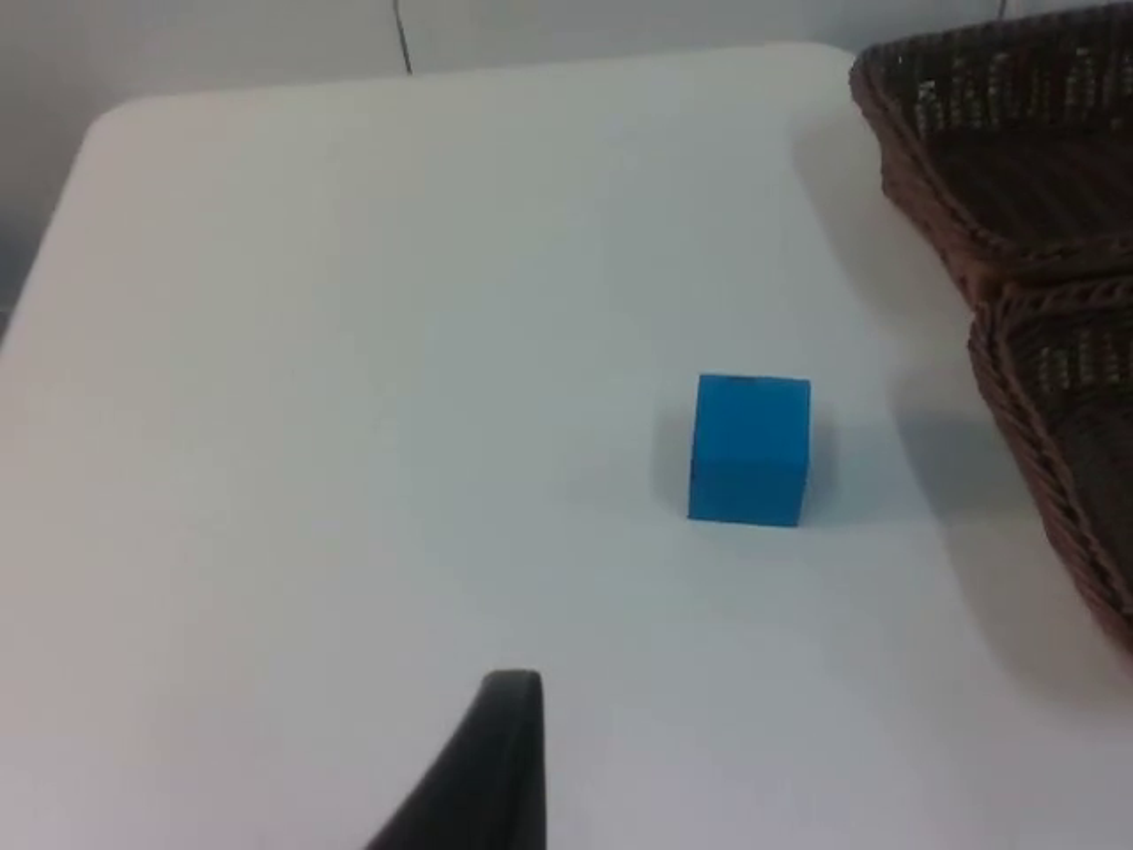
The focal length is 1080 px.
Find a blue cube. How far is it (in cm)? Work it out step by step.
Position in the image: (749, 448)
Edge pixels: (745, 522), (757, 375)
Span in the image = √((757 − 745)² + (522 − 375)²) = 147 px
True span ≈ 6.6 cm
Distance from the camera = focal length × true span / span in the image = 1080 × 6.6 / 147 = 48.5 cm
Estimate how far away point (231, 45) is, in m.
0.716
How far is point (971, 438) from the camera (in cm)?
51.6
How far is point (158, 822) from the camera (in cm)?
42.2
